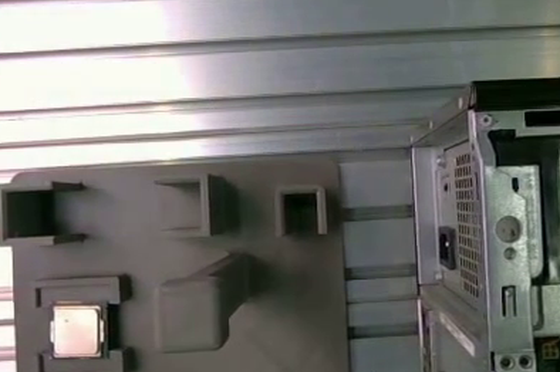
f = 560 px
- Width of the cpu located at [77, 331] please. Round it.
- 3 cm.
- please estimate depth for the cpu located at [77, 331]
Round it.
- 36 cm.
